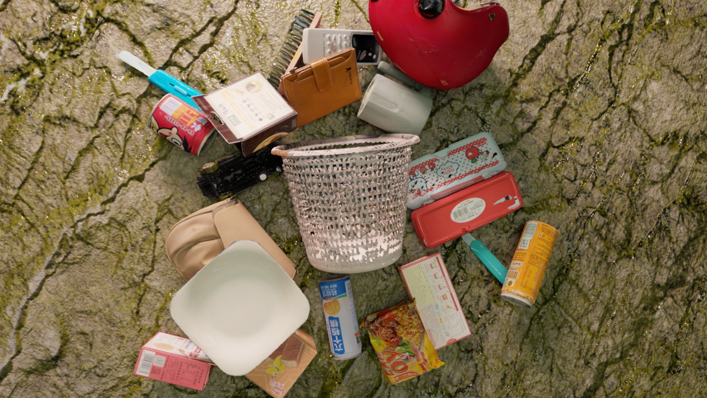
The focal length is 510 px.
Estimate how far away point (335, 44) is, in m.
0.84
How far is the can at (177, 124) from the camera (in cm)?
81.9
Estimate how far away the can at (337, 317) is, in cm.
85.1
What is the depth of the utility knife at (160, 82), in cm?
84.3
